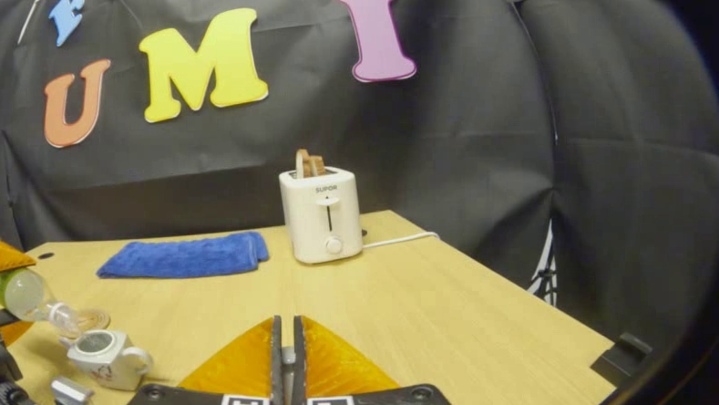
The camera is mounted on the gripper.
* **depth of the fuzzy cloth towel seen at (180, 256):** 21 in
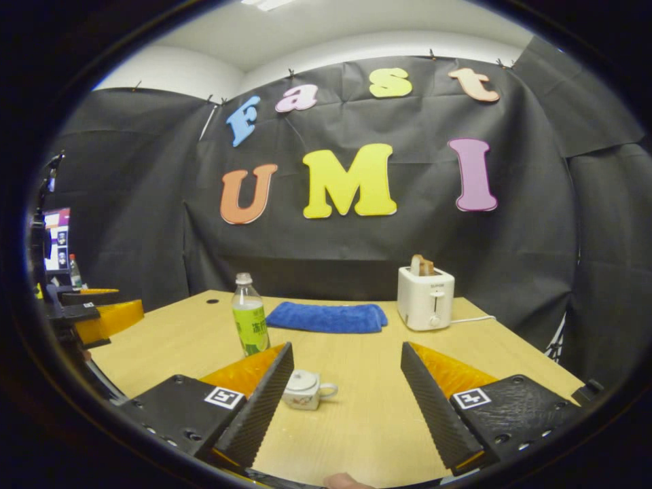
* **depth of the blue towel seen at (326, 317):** 26 in
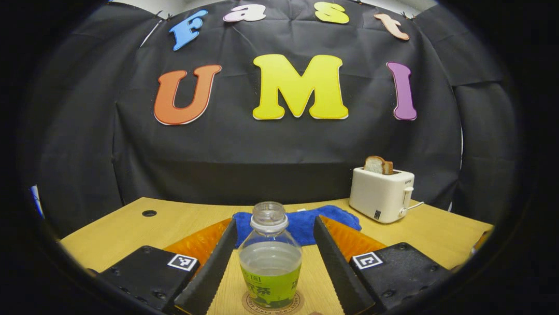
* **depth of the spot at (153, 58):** 17 in
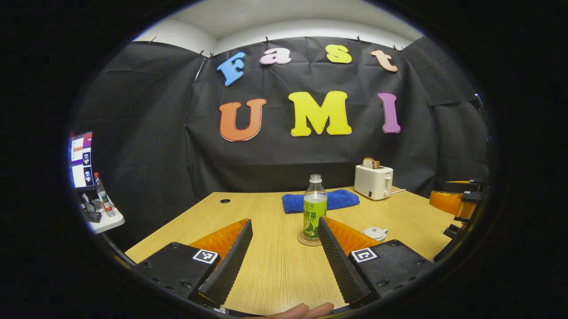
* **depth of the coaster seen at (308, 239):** 11 in
